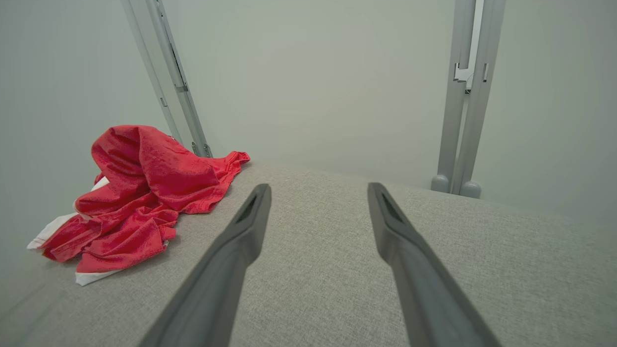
how far is it the garment at <141, 196> to the spot at pixel <429, 308>
Measure in cm. Tell me briefly. About 39.5 centimeters, straight-line.
how far is it the spot at pixel <228, 138> to the spot at pixel <160, 164>
Measure in cm. Tell me briefly. About 74.9 centimeters, straight-line.
how far is it the spot at pixel <237, 69> to the spot at pixel <422, 177>
Measure in cm. Tell me briefly. About 69.6 centimeters, straight-line.
